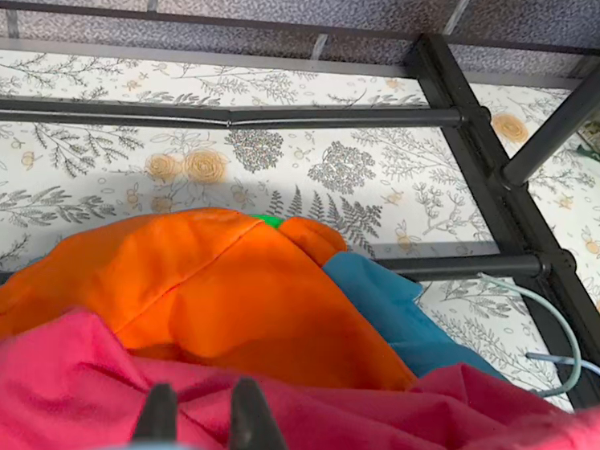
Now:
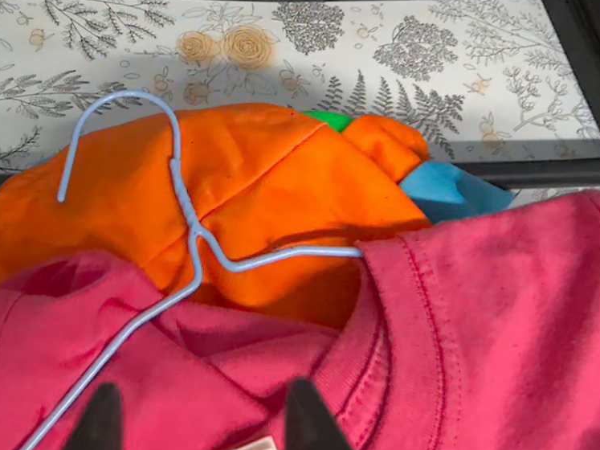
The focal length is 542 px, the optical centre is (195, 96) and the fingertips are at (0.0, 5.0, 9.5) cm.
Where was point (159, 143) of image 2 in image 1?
[135, 237]
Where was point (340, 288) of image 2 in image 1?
[278, 346]
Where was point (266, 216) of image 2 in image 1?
[218, 290]
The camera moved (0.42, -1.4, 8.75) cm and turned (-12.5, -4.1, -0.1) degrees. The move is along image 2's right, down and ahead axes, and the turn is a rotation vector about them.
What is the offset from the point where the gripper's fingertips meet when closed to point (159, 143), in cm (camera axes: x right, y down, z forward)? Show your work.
Same point in image 1: (135, 237)
Lens distortion: small, but non-square pixels can throw off triangulation
Estimated depth ≈ 25.7 cm
Right of the camera = (x − centre x) × depth / focal length = (159 − 195) × 25.7 / 542 = -1.7 cm
Down from the camera = (y − centre y) × depth / focal length = (143 − 96) × 25.7 / 542 = 2.2 cm
From the fingertips = (right, down, depth) − fingertips = (-1.7, 2.2, 25.7) − (0.0, 5.0, 9.5) = (-1.7, -2.8, 16.2) cm
Between the fingers? no
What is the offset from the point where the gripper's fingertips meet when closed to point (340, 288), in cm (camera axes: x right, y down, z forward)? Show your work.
Same point in image 1: (278, 346)
Lens distortion: small, but non-square pixels can throw off triangulation
Estimated depth ≈ 23.1 cm
Right of the camera ≈ 6.2 cm
Down from the camera ≈ 7.7 cm
From the fingertips = (right, down, depth) − fingertips = (6.2, 7.7, 23.1) − (0.0, 5.0, 9.5) = (6.2, 2.7, 13.6) cm
Between the fingers? no
